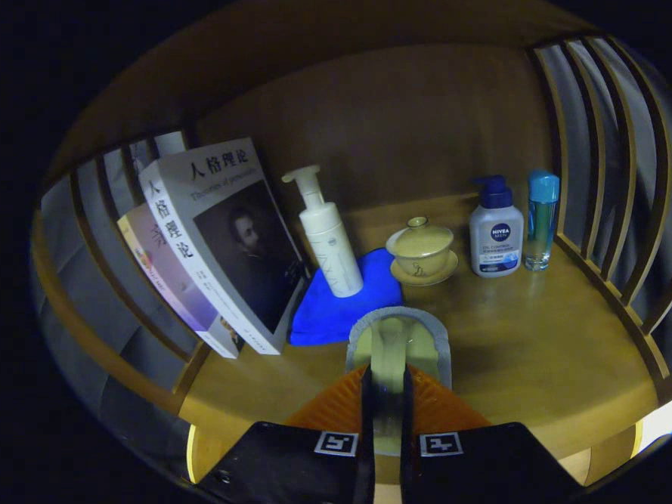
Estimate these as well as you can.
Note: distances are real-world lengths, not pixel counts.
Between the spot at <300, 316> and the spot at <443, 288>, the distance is 17 centimetres.
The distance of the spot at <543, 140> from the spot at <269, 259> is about 40 centimetres.
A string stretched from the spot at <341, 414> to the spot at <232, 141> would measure 31 centimetres.
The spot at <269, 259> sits 30 centimetres from the camera.
